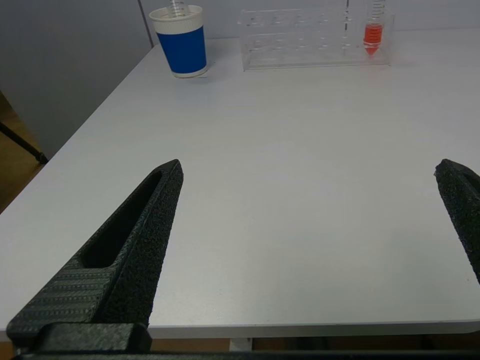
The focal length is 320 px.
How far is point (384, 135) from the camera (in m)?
0.37
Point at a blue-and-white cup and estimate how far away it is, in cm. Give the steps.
Pixel: (183, 42)
Edge pixels: (160, 44), (204, 40)
Span in pixels = √((204 − 160)² + (44 − 40)²) = 44 px
True span ≈ 6.7 cm
Depth = focal length × true span ÷ span in pixels = 320 × 6.7 ÷ 44 = 48.7 cm
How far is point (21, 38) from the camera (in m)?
0.73
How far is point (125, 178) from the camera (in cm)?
34.3
